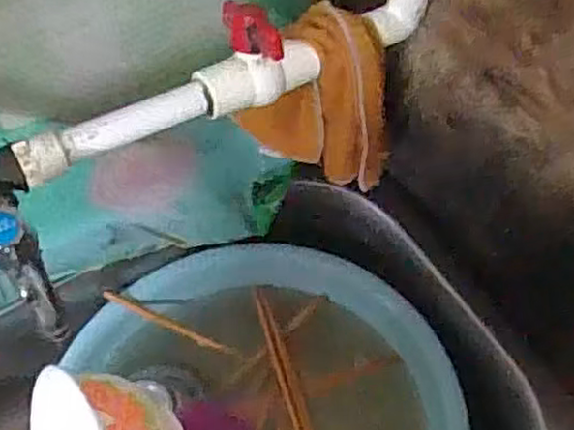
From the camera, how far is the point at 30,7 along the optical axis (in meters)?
0.410

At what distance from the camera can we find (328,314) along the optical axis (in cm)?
64.4

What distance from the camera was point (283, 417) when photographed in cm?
58.9

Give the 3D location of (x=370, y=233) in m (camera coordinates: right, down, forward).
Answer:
(0.074, 0.017, 0.622)

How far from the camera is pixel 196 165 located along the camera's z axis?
1.936 ft

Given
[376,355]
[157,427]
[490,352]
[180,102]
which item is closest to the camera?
[157,427]

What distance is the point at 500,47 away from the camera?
0.480 m

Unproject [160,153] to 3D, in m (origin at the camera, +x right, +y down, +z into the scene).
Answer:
(-0.104, -0.050, 0.576)

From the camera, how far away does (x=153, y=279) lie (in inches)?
24.99

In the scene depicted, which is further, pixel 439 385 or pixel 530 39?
pixel 439 385

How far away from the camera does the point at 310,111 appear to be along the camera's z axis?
1.740ft

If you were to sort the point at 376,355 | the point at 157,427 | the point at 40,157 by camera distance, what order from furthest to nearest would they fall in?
the point at 376,355 > the point at 40,157 > the point at 157,427

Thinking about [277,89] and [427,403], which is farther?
[427,403]

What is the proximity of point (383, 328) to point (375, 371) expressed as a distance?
4.0 centimetres

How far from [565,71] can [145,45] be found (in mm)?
275

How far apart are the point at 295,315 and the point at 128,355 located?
15.7 centimetres

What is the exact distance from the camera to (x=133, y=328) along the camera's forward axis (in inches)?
24.11

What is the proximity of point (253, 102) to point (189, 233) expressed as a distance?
189 mm

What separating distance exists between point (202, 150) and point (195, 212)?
5.5cm

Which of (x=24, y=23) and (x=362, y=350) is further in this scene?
(x=362, y=350)

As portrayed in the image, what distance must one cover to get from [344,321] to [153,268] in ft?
0.594

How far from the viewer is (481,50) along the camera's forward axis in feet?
1.622

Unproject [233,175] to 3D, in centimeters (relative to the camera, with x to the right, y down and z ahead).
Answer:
(-4.5, -3.3, 60.0)
